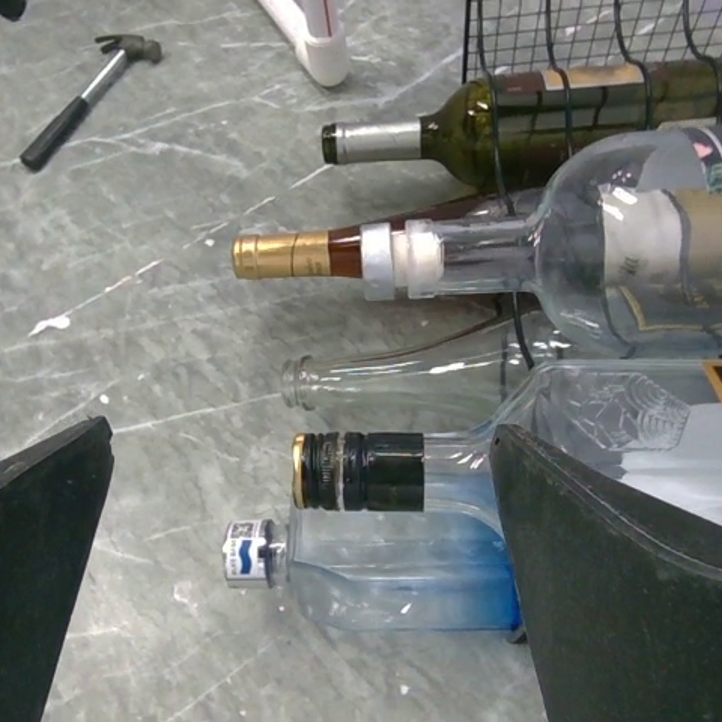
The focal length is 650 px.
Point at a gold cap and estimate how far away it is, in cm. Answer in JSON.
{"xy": [280, 254], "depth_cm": 41.0}
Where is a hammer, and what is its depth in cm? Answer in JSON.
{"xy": [134, 48], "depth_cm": 61.1}
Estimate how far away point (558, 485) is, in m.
0.105
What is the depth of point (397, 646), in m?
0.354
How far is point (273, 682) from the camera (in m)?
0.355
